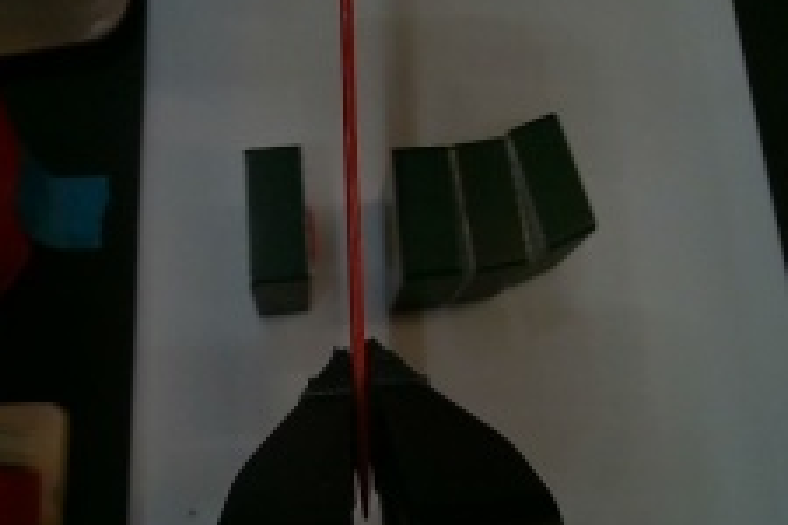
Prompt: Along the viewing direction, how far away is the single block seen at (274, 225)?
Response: roughly 17.4 cm

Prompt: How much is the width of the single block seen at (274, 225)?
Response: roughly 1.7 cm

